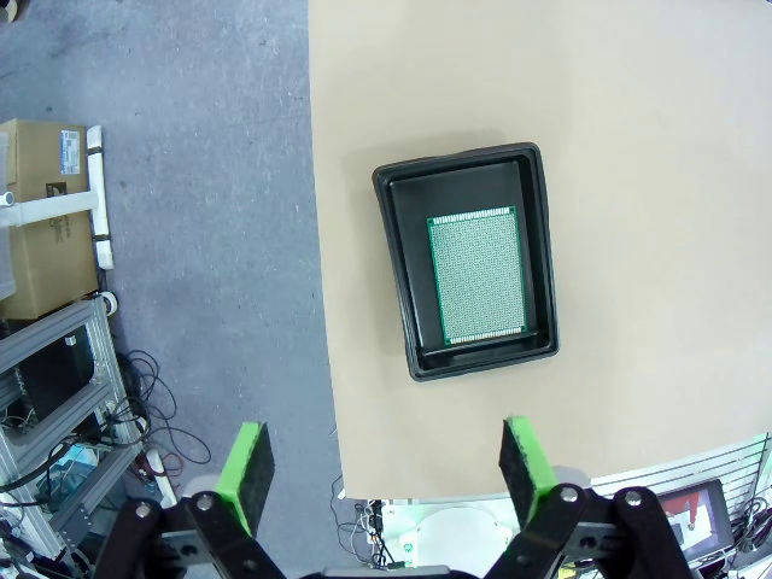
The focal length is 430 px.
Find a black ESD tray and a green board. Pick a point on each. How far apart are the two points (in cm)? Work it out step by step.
Black ESD tray: pixel (491, 177), depth ≈ 35.8 cm
Green board: pixel (475, 246), depth ≈ 37.9 cm
Offset in the image plane ≈ 5.9 cm
Depth offset = 37.9 - 35.8 = 2.1 cm
Distance = sqrt(offset in the image plane^2 + depth offset^2) = sqrt(5.9^2 + 2.1^2) = 6.3 cm
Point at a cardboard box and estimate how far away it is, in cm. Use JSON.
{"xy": [52, 253], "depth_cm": 106.0}
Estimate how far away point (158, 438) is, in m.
1.512
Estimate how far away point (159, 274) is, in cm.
132.1
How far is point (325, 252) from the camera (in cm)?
38.5
